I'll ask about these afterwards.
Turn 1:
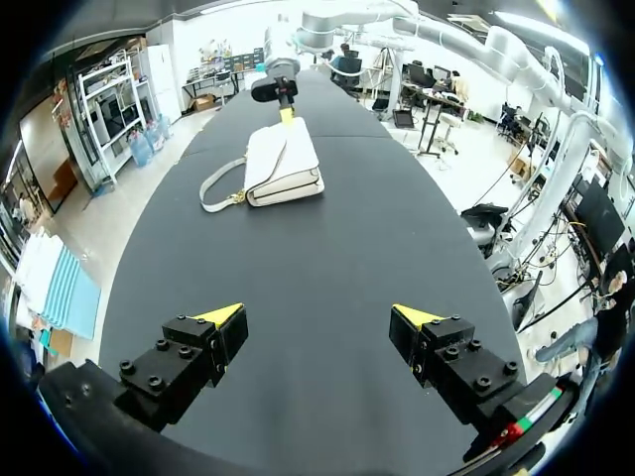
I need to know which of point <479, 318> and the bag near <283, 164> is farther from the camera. the bag near <283, 164>
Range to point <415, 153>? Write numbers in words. one hundred ninety-four centimetres
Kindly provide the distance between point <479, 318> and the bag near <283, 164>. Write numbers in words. forty-one centimetres
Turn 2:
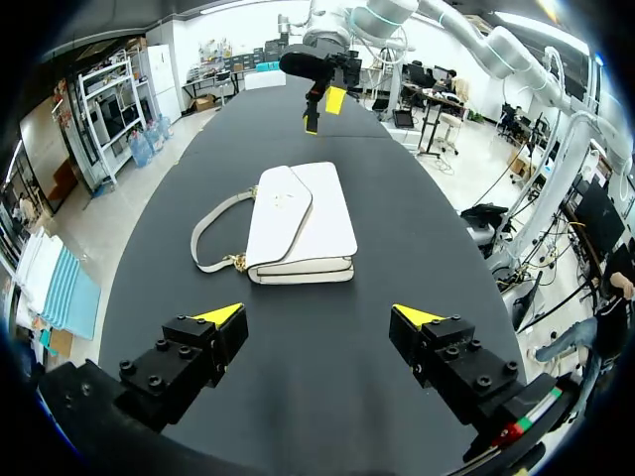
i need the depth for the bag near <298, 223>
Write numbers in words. twenty-six centimetres
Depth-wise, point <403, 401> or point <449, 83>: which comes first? point <403, 401>
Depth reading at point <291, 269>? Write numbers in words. twenty-four centimetres
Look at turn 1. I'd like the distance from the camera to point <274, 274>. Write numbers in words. twenty-nine centimetres
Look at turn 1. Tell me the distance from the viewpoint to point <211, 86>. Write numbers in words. three hundred eighty-seven centimetres
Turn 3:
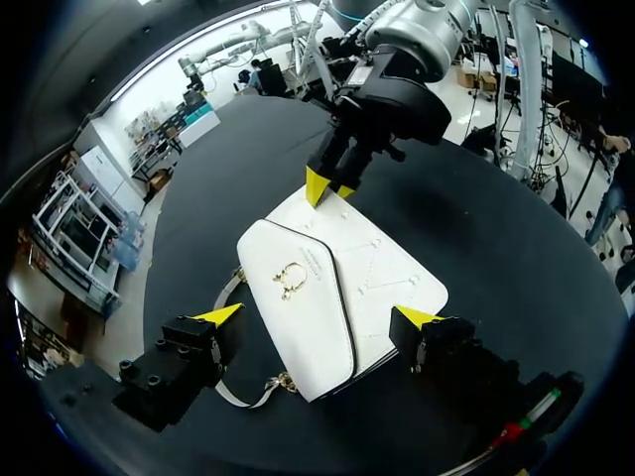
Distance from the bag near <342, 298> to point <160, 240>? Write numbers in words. fifty-five centimetres
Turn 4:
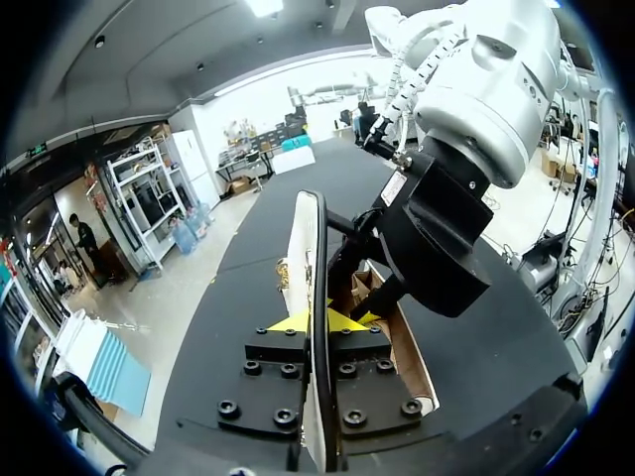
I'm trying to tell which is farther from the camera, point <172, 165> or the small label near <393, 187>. point <172, 165>
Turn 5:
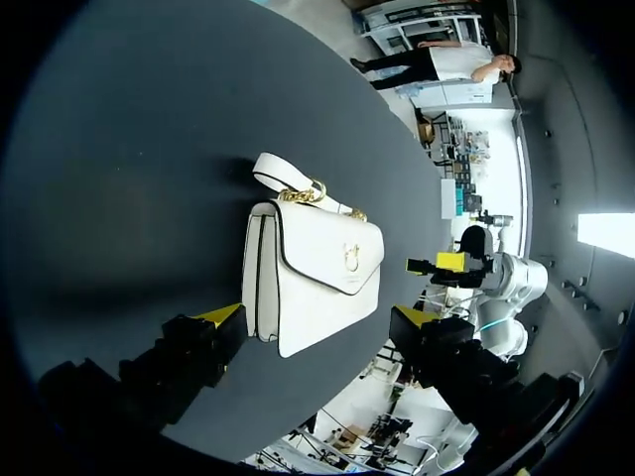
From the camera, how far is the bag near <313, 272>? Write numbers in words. eighteen centimetres
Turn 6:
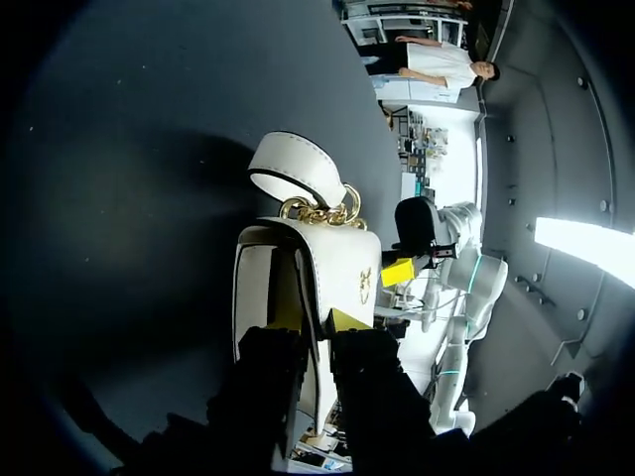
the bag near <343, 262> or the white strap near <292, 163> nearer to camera the white strap
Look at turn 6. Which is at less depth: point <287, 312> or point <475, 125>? point <287, 312>
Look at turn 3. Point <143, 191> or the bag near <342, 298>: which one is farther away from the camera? point <143, 191>
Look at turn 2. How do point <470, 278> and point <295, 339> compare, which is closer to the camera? point <295, 339>
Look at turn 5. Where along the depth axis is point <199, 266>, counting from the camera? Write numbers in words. sixteen centimetres
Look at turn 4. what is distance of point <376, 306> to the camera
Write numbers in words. nineteen centimetres
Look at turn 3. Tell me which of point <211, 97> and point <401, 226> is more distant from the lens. point <211, 97>
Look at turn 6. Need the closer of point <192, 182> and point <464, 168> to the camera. point <192, 182>
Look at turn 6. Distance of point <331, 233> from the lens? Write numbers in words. twelve centimetres
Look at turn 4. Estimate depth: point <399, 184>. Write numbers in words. fourteen centimetres
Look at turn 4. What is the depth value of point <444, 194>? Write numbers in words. twelve centimetres
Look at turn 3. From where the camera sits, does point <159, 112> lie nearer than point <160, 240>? no
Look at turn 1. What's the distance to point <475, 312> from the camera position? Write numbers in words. twenty-four centimetres
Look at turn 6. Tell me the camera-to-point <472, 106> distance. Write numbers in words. three hundred fifty-six centimetres
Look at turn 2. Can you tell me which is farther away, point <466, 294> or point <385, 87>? point <385, 87>
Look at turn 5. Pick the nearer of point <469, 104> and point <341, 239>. point <341, 239>
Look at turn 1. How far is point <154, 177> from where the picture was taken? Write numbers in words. two hundred two centimetres
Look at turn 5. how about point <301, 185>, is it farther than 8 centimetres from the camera yes
